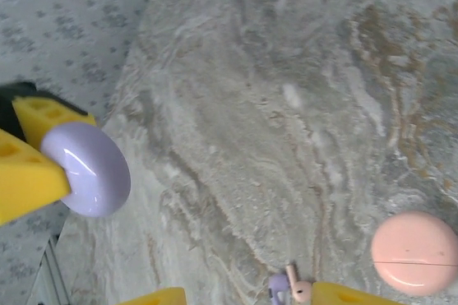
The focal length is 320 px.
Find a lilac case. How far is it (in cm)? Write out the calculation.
Location: (91, 177)
Edges: (70, 122), (107, 214)
Apparent size = sqrt((107 - 70)^2 + (214 - 122)^2) = 99 px
Real size: about 4.6 cm
Depth = focal length * real size / apparent size = 320 * 4.6 / 99 = 14.9 cm
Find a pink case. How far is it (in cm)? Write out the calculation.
Location: (417, 252)
Edges: (399, 289), (435, 217)
Apparent size = sqrt((435 - 399)^2 + (289 - 217)^2) = 80 px
Real size: about 4.7 cm
Depth = focal length * real size / apparent size = 320 * 4.7 / 80 = 18.8 cm
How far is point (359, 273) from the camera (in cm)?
22.5
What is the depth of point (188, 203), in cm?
38.1
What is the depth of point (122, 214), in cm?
49.1
